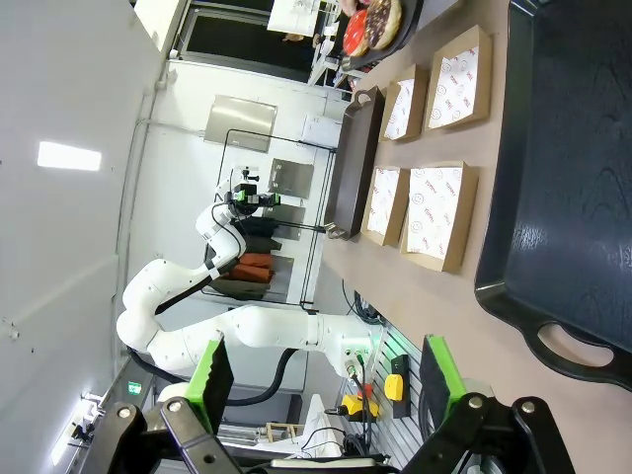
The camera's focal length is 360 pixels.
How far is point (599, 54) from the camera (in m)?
0.227
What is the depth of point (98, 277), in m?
3.388
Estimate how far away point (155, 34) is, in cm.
359.9
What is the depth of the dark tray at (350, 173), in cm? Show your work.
Physical span ≈ 40.5 cm
Edges: (340, 237), (367, 91)
Span in pixels = √((367 - 340)² + (237 - 91)²) = 148 px
Depth = focal length × physical span / span in pixels = 360 × 40.5 / 148 = 98.5 cm
